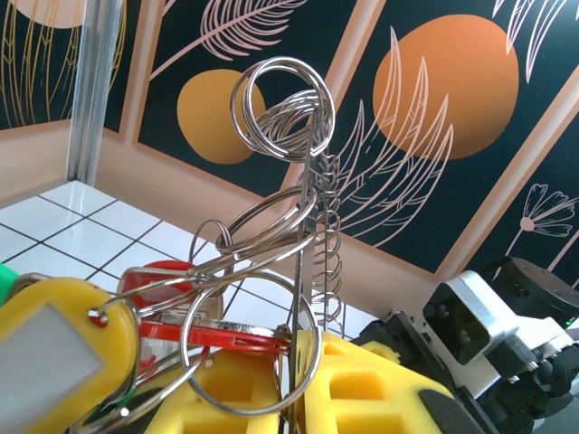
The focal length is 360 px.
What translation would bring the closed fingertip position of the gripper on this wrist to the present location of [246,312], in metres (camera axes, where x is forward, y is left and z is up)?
(0.489, 0.069, -0.118)

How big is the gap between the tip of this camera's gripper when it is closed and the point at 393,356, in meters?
0.160

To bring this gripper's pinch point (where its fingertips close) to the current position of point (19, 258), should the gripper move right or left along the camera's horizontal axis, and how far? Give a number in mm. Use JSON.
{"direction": "left", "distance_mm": 382}

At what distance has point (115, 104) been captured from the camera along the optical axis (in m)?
0.707

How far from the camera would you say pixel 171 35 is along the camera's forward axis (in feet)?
2.095

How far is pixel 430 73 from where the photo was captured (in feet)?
1.912

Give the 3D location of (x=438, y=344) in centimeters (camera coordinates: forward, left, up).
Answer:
(24.3, -10.3, -8.5)

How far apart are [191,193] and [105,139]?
0.210m

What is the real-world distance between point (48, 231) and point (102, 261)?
10.7 centimetres

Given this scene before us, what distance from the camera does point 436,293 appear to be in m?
0.218

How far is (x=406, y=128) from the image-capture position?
0.623 meters

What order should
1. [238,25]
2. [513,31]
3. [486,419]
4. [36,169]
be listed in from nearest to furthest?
[486,419]
[513,31]
[238,25]
[36,169]

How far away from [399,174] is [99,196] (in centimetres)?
57.9

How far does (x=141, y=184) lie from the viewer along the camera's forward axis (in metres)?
0.762

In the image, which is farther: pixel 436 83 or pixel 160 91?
pixel 160 91

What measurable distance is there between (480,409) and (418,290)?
0.535m

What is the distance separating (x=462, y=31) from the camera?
1.810 feet

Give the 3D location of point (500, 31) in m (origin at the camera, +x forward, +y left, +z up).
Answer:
(0.542, -0.326, 0.288)

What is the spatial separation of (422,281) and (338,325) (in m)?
0.214

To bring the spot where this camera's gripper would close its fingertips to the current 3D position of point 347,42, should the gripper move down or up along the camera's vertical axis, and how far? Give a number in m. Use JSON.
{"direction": "up", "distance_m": 0.327}

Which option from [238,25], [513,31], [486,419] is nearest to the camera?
[486,419]

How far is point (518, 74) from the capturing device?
55.9cm

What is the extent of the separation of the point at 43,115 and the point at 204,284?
0.710 meters

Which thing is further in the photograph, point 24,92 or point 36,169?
point 36,169

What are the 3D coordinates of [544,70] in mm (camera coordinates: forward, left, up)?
(551, -399, 230)

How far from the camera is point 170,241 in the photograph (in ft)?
2.193

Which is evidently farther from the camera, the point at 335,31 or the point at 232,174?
the point at 232,174
